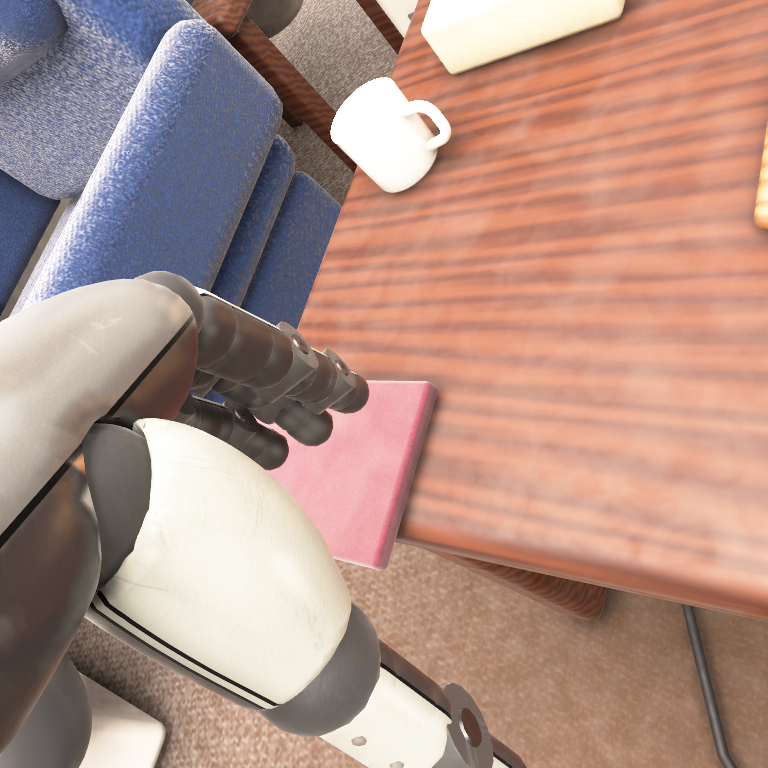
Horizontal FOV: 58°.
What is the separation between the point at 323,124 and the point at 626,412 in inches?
59.12

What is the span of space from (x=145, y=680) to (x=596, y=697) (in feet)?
3.834

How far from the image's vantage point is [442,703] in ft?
0.341

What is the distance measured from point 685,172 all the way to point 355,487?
0.363m

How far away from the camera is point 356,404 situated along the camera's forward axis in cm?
18.0

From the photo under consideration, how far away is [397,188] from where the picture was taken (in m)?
0.736

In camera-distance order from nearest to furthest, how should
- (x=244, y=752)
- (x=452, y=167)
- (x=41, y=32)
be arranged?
(x=452, y=167)
(x=41, y=32)
(x=244, y=752)

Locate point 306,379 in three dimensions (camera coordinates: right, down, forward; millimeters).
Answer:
(-18, -1, 155)

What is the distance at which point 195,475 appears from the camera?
76 mm

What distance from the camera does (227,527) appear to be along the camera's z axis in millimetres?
76

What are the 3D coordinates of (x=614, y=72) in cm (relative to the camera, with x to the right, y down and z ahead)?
(21.1, -28.5, 62.7)

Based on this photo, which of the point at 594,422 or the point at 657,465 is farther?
the point at 594,422

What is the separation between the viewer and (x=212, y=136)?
1.306 meters

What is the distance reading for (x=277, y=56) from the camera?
1.642 m

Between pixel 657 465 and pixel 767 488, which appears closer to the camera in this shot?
pixel 767 488

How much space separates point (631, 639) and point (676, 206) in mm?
803

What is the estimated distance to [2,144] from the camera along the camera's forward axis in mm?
1840

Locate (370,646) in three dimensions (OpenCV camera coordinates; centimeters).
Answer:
(-0.2, 3.6, 9.4)

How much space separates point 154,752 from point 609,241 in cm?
156.2

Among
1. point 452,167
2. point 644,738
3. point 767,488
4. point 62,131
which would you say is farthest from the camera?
point 62,131

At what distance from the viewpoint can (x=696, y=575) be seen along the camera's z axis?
0.407 metres

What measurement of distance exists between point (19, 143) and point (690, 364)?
1887 mm

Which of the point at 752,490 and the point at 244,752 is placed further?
the point at 244,752
